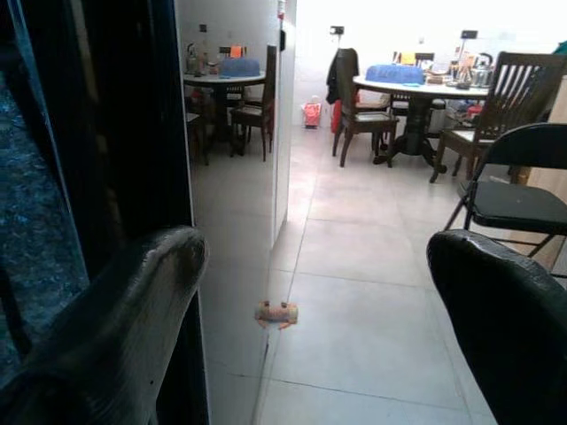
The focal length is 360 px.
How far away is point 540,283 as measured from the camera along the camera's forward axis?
0.219 feet

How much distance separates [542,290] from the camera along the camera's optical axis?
6.5 centimetres

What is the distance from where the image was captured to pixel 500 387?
0.240 ft

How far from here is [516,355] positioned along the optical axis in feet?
0.227

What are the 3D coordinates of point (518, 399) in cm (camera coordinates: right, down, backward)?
(4.6, 3.7, -6.9)

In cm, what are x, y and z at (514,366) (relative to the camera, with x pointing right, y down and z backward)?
(4.6, 3.1, -6.9)

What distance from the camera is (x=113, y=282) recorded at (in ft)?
0.217

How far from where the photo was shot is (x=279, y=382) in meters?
1.049

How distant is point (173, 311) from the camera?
0.081 meters

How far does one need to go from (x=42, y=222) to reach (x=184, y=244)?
0.785 ft

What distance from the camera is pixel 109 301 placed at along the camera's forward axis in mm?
62

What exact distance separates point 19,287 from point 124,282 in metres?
0.289

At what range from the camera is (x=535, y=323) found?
6.4 cm

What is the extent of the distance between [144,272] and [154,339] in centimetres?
1.3

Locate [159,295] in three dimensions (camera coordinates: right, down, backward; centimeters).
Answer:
(-2.5, 1.7, -7.2)
